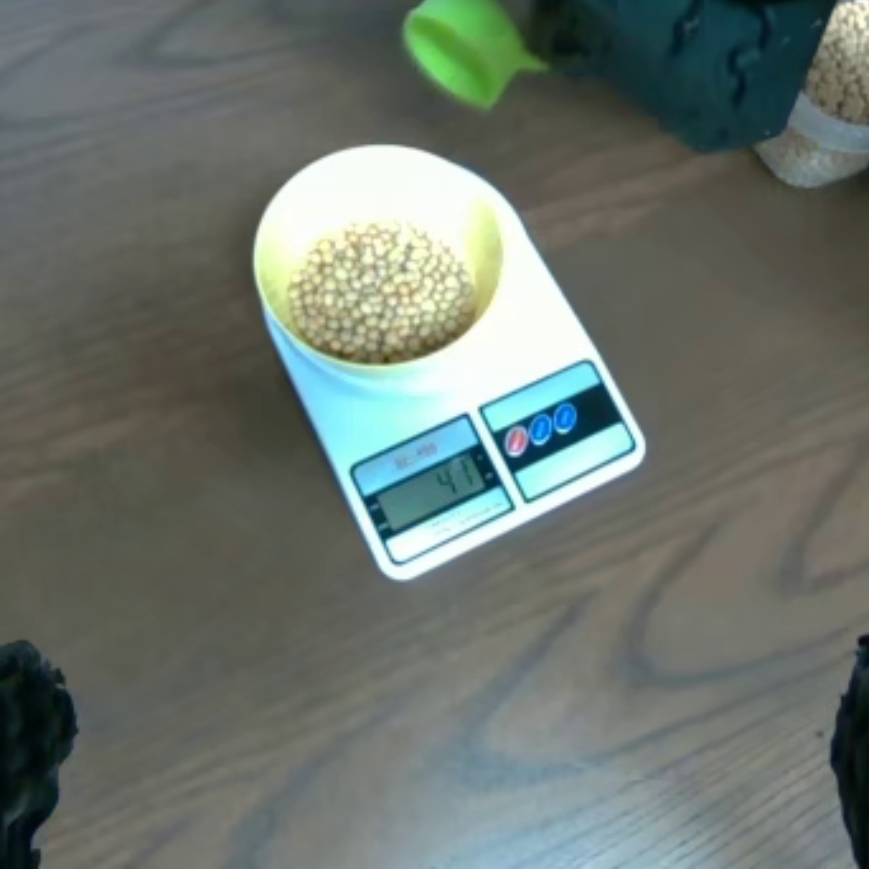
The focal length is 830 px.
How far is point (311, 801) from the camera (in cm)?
37.8
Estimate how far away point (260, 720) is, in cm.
38.9
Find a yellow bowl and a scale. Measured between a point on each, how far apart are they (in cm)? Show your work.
Yellow bowl: pixel (367, 184), depth ≈ 41.5 cm
Scale: pixel (481, 433), depth ≈ 42.4 cm
Offset across the image ≈ 13.8 cm
Depth offset = 42.4 − 41.5 = 0.9 cm
Total distance = √(offset across the image² + depth offset²) = √(13.8² + 0.9²) = 13.8 cm
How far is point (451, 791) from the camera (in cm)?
38.2
